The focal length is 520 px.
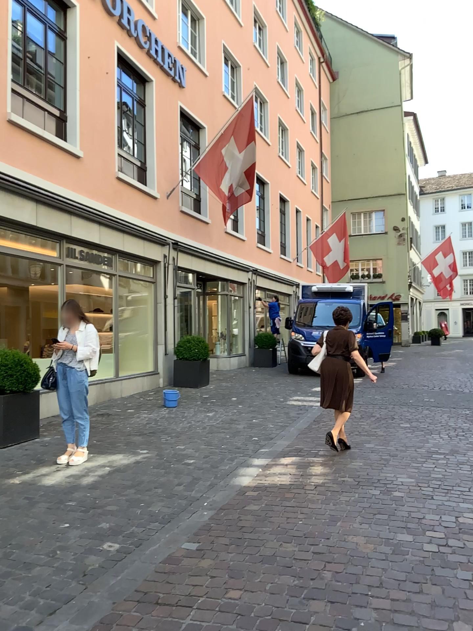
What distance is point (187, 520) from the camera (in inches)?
146

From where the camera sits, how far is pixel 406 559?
2.98 metres

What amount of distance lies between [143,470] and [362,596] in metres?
2.74

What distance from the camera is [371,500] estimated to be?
3945 millimetres

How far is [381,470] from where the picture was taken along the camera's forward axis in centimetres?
468

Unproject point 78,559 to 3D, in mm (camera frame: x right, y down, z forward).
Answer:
(-937, 1451, 3102)

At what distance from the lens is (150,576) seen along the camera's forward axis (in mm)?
2885

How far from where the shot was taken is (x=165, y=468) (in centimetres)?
497

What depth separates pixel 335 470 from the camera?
472cm

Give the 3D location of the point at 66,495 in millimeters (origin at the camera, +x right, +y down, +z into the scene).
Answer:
(-1368, 1454, 4203)

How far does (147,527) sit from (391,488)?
1.96m

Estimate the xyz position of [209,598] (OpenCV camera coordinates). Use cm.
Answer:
(-14, 142, 262)

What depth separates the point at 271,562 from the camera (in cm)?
299

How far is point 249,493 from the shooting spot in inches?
166
